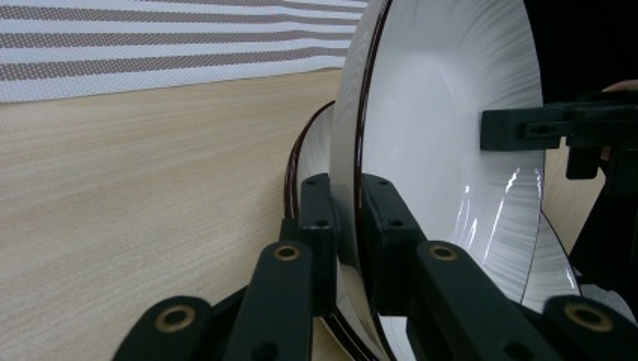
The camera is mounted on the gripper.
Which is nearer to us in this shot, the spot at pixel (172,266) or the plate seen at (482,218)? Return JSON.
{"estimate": "spot at pixel (172,266)"}
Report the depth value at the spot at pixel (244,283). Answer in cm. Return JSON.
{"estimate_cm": 15.0}
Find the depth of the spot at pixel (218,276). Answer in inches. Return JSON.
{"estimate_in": 5.8}
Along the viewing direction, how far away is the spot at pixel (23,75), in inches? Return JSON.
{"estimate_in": 6.2}
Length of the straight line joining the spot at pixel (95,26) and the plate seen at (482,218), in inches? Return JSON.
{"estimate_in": 10.0}
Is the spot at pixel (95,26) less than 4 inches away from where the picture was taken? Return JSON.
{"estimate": false}
